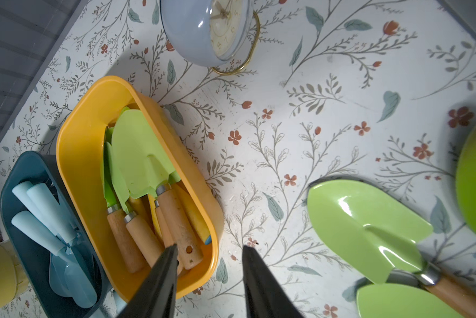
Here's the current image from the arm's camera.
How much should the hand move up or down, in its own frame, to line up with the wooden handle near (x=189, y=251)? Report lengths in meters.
0.083 metres down
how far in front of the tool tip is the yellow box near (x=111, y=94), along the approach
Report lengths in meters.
~0.179 metres
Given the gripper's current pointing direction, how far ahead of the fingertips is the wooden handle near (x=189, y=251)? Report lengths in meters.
~0.065 metres
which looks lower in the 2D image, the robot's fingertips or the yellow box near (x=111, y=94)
the robot's fingertips
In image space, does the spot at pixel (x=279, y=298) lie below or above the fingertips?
below
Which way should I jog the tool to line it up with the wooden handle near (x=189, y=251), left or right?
left
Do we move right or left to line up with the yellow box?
left
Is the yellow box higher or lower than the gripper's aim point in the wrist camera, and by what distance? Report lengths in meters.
0.048 metres up
